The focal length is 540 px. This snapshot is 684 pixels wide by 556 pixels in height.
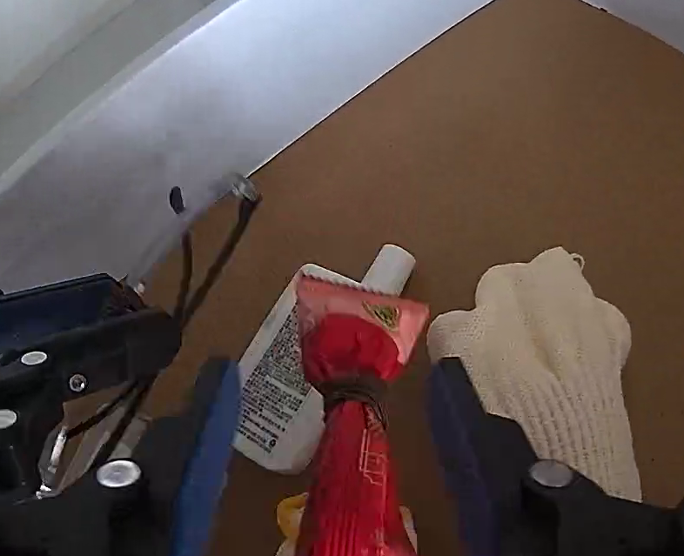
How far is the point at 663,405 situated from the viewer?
159 mm

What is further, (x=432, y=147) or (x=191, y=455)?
(x=432, y=147)

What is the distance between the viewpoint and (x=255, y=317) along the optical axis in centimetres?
22.5

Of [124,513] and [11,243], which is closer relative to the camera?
[124,513]

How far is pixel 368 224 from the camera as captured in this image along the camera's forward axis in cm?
23.0

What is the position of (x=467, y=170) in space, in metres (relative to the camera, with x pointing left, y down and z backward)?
(-0.056, -0.046, -0.228)

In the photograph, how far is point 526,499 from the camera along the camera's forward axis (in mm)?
76

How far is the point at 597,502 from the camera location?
72 millimetres

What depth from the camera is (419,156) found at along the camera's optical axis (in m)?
0.239

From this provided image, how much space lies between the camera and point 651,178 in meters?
0.198

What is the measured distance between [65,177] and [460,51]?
0.206 m

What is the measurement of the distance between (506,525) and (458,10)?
26.3cm

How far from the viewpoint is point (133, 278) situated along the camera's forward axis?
25.5 cm

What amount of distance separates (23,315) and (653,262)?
21.6 cm

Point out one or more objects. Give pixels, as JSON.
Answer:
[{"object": "cream knitted glove", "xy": [564, 368]}, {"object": "dark band", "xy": [354, 389]}]

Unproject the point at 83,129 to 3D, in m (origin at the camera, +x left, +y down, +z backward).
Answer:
(0.104, -0.058, -0.190)

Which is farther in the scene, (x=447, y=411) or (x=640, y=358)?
(x=640, y=358)

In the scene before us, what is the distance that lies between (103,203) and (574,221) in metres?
0.201
